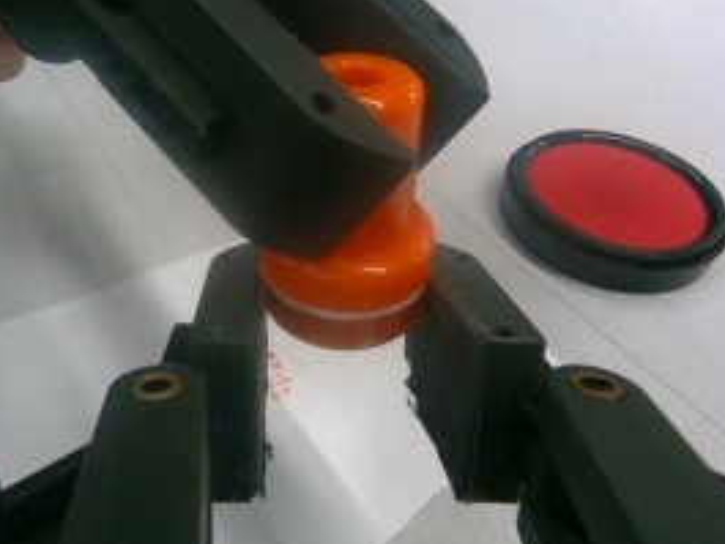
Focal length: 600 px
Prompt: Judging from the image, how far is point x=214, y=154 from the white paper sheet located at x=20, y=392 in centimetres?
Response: 11.1 cm

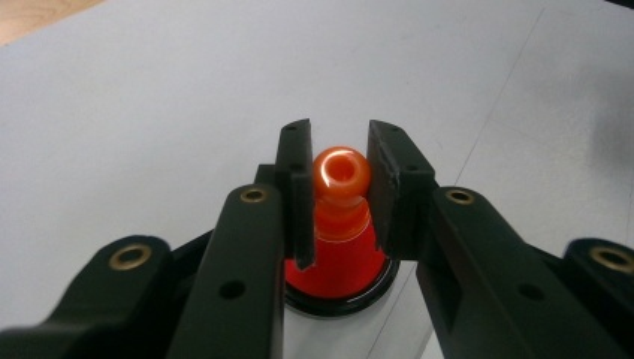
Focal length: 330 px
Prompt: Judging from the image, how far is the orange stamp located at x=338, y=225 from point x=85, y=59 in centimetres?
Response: 22.2 cm

